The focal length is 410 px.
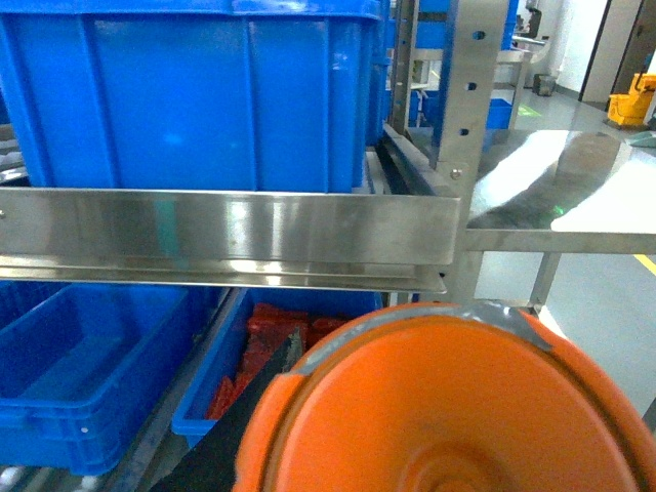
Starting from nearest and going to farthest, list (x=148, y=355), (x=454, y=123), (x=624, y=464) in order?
(x=624, y=464), (x=454, y=123), (x=148, y=355)

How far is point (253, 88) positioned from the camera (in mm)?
347

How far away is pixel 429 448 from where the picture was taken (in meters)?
0.107

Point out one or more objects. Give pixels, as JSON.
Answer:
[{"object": "orange cap", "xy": [452, 409]}]

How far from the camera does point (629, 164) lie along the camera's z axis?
91.0cm

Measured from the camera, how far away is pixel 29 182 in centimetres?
42.5

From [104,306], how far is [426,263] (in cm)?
96.7

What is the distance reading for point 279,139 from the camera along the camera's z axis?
0.365m

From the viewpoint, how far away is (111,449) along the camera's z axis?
0.728m

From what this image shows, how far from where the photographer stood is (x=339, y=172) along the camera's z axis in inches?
14.89

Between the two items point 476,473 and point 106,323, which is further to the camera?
point 106,323

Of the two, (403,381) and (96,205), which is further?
(96,205)

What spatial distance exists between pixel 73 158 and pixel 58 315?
30.76 inches

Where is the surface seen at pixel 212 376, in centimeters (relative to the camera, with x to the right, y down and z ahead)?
(-23.2, 23.0, 77.6)

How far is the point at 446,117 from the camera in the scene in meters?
0.471

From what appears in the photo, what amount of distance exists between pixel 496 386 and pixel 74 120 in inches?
16.10

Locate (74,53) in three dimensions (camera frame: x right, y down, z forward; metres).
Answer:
(-0.218, -0.168, 0.342)

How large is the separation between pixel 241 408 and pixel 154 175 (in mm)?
352
